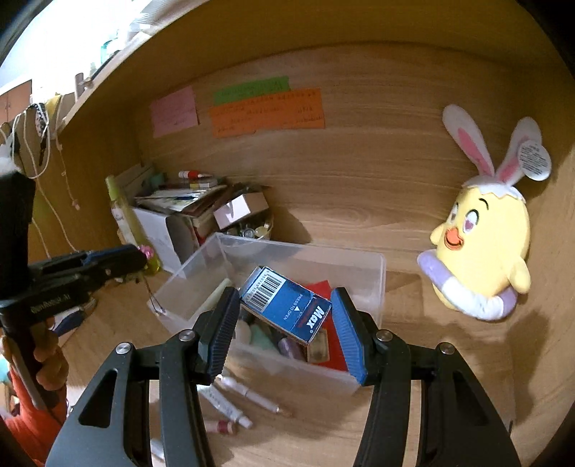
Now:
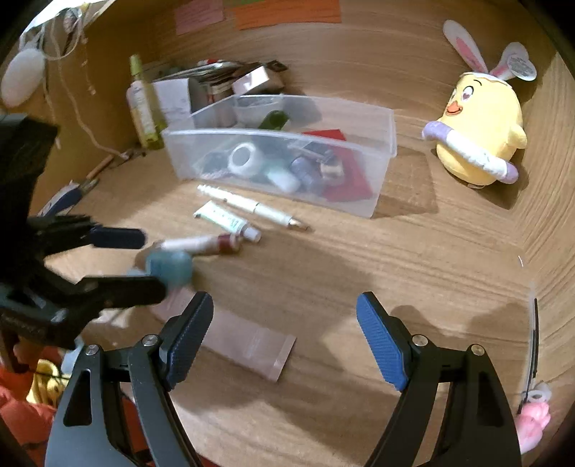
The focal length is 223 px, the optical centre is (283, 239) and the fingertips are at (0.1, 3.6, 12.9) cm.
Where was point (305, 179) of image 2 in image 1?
[291, 360]
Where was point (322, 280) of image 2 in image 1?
[303, 458]
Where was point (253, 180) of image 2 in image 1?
[243, 357]
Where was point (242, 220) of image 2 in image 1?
[235, 409]
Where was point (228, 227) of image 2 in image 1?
[225, 414]
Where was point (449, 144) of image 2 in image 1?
[444, 294]
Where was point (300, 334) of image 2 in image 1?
out of view
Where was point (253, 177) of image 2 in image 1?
[243, 354]
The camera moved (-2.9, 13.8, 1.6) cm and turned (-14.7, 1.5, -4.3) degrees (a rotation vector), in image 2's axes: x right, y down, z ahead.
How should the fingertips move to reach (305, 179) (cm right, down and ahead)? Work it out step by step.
In image 1: (291, 360)
Lens distortion: too large to triangulate
Depth by eye ≈ 20.3 cm
Right of the camera ≈ 2.1 cm
Down from the camera ≈ -5.6 cm
From the fingertips = (right, down, depth) - fingertips = (2.1, -5.6, 20.3) - (0.1, 3.6, 12.9) = (2.0, -9.2, 7.4) cm
Between the fingers? no
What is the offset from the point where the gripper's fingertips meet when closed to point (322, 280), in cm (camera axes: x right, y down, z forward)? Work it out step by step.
In image 1: (303, 458)
Lens distortion: too large to triangulate
Depth by eye ≈ 16.5 cm
Right of the camera = (x - centre x) · depth / focal length = (322 - 283) · 16.5 / 223 = 2.9 cm
Down from the camera = (y - centre y) · depth / focal length = (280 - 239) · 16.5 / 223 = 3.0 cm
From the fingertips = (right, down, depth) - fingertips = (2.9, 3.0, 16.5) - (0.1, 3.6, 12.9) = (2.8, -0.6, 3.6) cm
Between the fingers? no
